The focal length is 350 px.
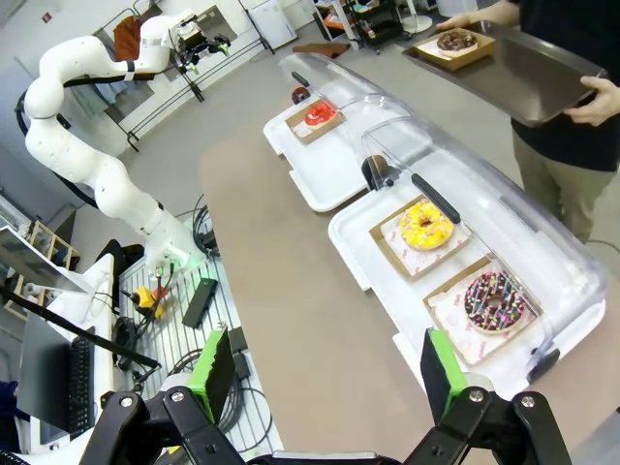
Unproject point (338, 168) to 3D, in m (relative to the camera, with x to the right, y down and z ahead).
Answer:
(0.064, -0.167, 0.798)

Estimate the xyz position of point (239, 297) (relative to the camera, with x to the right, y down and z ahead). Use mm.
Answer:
(-148, 119, 715)

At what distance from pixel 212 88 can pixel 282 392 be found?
404.2cm

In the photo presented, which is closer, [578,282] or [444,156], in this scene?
[578,282]

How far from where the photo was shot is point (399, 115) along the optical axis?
1.890ft

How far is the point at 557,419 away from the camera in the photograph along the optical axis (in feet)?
1.152

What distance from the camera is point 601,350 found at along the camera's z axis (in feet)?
1.203

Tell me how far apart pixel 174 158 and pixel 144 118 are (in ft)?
4.242

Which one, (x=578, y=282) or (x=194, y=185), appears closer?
(x=578, y=282)

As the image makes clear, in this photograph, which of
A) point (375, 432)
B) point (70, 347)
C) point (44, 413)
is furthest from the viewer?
point (70, 347)

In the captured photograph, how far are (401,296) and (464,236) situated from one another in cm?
15.1

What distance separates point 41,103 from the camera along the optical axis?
1.968ft

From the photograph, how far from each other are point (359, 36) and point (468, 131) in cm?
172.0

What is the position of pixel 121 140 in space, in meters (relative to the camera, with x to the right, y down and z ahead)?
(-2.358, -1.240, 3.829)

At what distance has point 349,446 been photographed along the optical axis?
463 millimetres

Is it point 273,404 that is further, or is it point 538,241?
point 273,404

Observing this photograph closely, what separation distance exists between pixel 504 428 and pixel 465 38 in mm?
676

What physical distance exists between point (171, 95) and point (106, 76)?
3.547 meters

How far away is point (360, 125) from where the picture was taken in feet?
1.931

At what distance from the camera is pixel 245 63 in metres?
3.885

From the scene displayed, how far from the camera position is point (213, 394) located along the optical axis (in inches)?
4.40

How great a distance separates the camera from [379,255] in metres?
0.623

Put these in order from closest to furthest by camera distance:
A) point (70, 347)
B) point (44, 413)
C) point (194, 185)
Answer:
point (44, 413) < point (70, 347) < point (194, 185)
